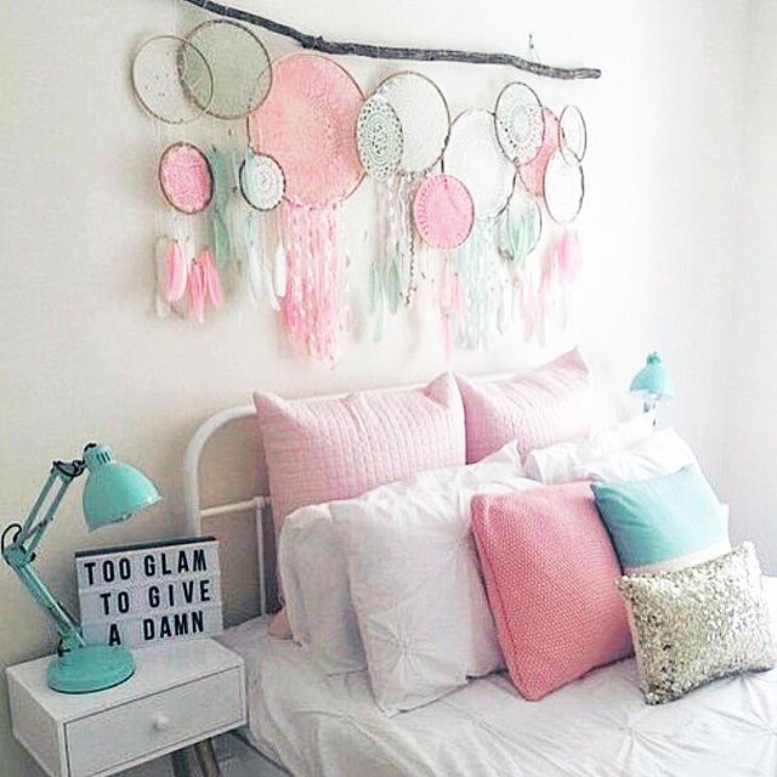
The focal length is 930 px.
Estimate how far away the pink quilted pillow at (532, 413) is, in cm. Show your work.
Edges: (464, 421), (591, 391)
Actual size ≈ 33.2 cm
Size in the image = sqrt((591 - 464)^2 + (421 - 391)^2) = 130 px
Depth = focal length * actual size / size in the image = 930 * 33.2 / 130 = 237.5 cm
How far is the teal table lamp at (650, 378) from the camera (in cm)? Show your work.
Edges: (645, 359), (669, 396)
Actual size ≈ 13.1 cm
Size in the image = sqrt((669 - 645)^2 + (396 - 359)^2) = 44 px
Depth = focal length * actual size / size in the image = 930 * 13.1 / 44 = 276.9 cm
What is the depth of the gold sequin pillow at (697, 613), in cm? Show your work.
Edges: (632, 643), (772, 605)
Actual size ≈ 27.1 cm
Size in the image = sqrt((772 - 632)^2 + (643 - 605)^2) = 145 px
Depth = focal length * actual size / size in the image = 930 * 27.1 / 145 = 173.8 cm
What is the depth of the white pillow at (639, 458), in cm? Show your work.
Edges: (583, 479), (684, 441)
Actual size ≈ 25.6 cm
Size in the image = sqrt((684 - 583)^2 + (479 - 441)^2) = 108 px
Depth = focal length * actual size / size in the image = 930 * 25.6 / 108 = 220.4 cm
